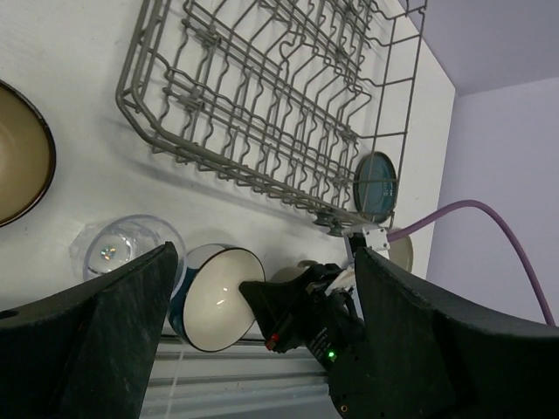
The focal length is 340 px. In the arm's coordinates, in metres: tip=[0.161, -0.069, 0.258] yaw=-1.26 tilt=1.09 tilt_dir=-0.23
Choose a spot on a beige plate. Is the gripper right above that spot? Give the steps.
Beige plate: at (28, 153)
Going straight down, the gripper lands at: (91, 223)
Offset right in the image ≈ -0.057 m
Offset up in the image ≈ 0.058 m
Image right, in the arm's axes = (cos(yaw), sin(yaw)) = (cos(-1.26), sin(-1.26)) = (0.306, -0.952)
Image up, in the arm's axes = (-sin(yaw), cos(yaw)) = (0.952, 0.306)
Move = offset right · image right + offset up · image up = -0.057 · (0.306, -0.952) + 0.058 · (0.952, 0.306) = (0.038, 0.072) m
Target = tip + move = (0.161, -0.069) + (0.038, 0.072) = (0.199, 0.003) m
Length of the move = √(0.038² + 0.072²) = 0.081 m
Lined up (within 0.02 m)? 0.081 ≥ 0.02, so no
